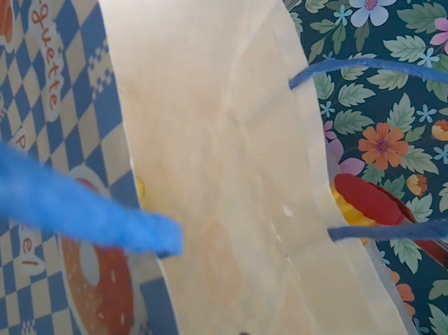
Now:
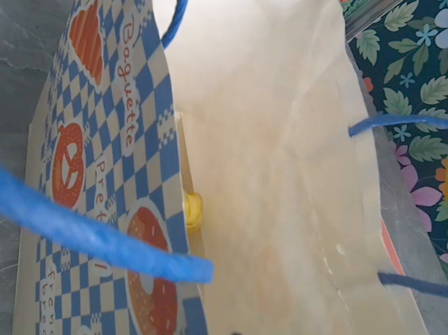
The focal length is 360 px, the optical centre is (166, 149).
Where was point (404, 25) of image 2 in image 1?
[322, 7]
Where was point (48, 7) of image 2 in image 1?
out of view
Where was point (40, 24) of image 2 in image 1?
out of view
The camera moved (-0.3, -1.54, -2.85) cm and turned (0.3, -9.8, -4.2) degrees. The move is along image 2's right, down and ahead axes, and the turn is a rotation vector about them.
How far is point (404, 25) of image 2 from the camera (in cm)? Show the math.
Same point in image 1: (322, 7)
Lens distortion: small, but non-square pixels can throw off triangulation
Depth by eye: about 73.6 cm
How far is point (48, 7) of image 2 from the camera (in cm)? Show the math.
Same point in image 1: out of view, so can't triangulate
Depth by eye: about 46.3 cm
